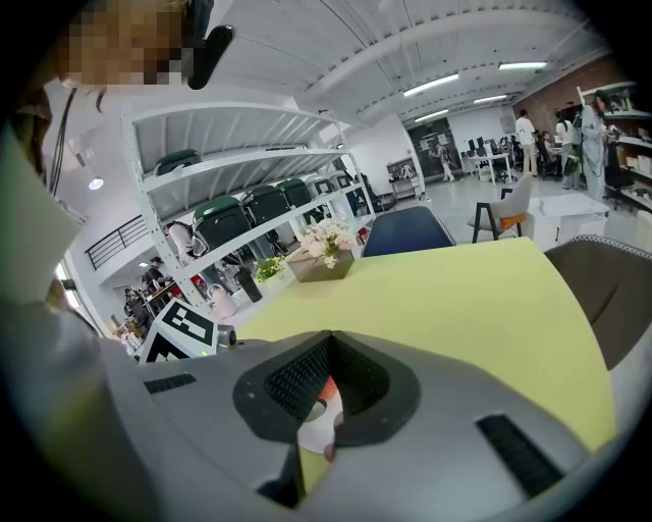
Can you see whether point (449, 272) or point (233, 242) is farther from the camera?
point (233, 242)
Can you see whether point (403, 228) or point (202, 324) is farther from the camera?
point (403, 228)
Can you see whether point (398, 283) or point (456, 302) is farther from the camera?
point (398, 283)
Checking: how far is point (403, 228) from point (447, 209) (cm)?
301.6
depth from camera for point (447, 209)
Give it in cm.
267.1
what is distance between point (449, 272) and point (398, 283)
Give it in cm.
12.4
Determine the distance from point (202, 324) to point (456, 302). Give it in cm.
38.9
